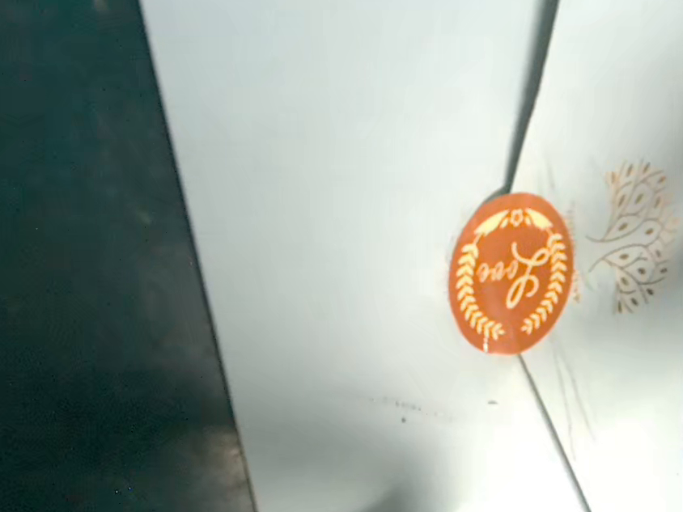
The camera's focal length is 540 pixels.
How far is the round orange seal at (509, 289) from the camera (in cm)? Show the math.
Physical size ≈ 3.1 cm
Opposite edges: (507, 354), (513, 194)
Size in pixels = sqrt((513 - 507)^2 + (354 - 194)^2) = 160 px
Depth = focal length * physical size / size in pixels = 540 * 3.1 / 160 = 10.5 cm
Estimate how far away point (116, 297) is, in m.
0.07
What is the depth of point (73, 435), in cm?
7.2
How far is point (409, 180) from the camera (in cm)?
9.4
